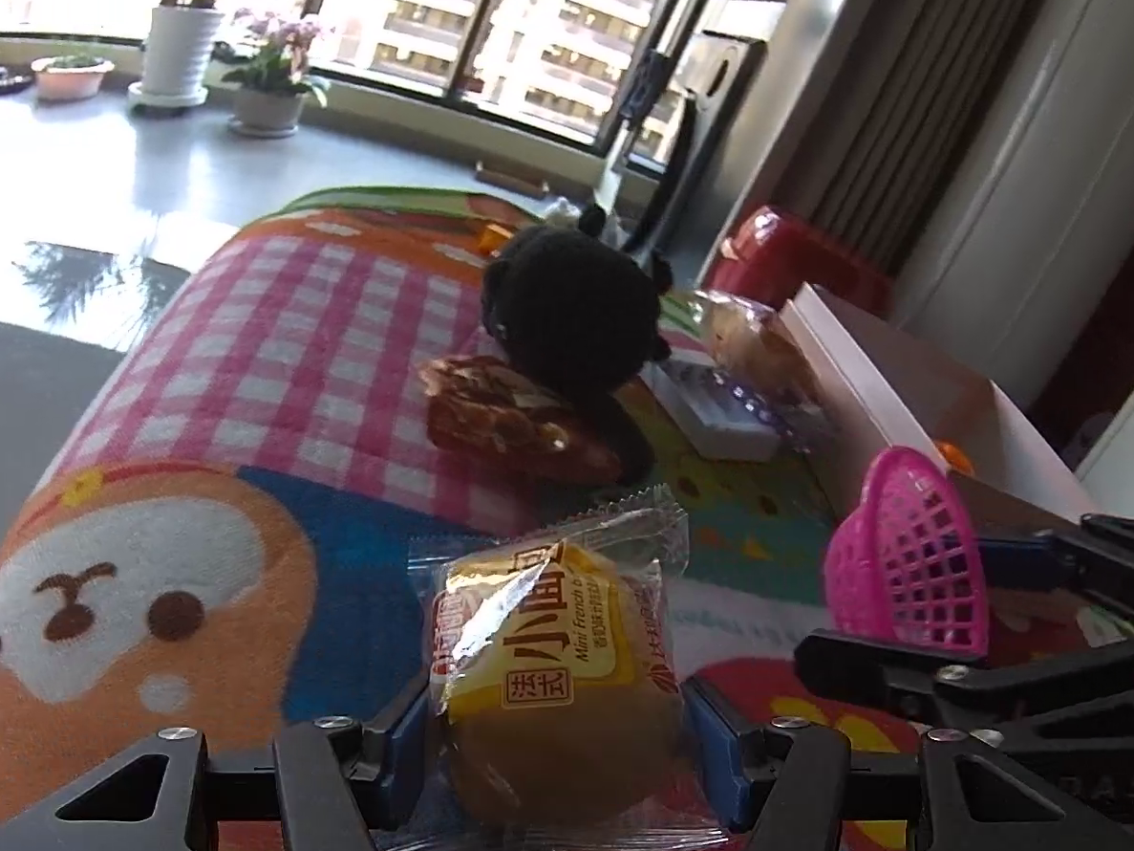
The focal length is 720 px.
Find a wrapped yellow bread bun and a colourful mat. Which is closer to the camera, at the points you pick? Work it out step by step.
Wrapped yellow bread bun: at (557, 681), depth ~ 12.9 cm
Colourful mat: at (194, 480), depth ~ 21.1 cm
Comparison: 12.9 < 21.1
Answer: wrapped yellow bread bun
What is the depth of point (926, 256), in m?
1.067
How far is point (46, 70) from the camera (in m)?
1.842
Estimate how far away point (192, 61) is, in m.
1.988
